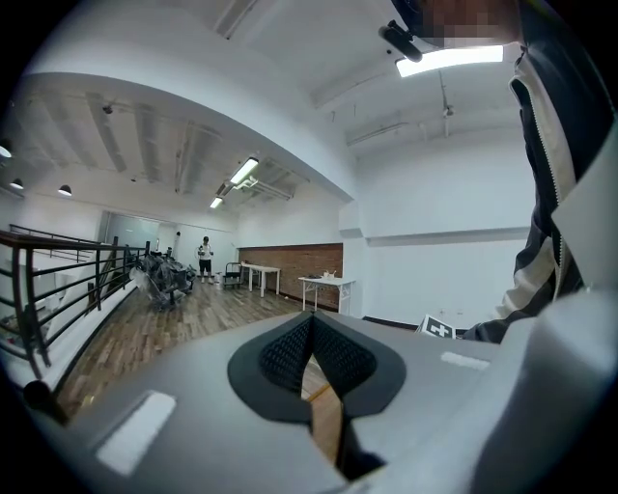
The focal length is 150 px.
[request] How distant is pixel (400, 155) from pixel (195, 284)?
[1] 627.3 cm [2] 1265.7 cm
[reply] [1] 627.3 cm
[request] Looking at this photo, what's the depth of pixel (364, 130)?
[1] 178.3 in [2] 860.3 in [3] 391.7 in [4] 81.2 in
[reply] [4] 81.2 in
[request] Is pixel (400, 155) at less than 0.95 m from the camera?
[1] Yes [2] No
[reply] [2] No
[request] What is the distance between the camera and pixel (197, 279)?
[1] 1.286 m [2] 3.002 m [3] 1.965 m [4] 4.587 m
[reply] [4] 4.587 m
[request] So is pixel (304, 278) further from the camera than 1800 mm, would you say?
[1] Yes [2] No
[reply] [1] Yes
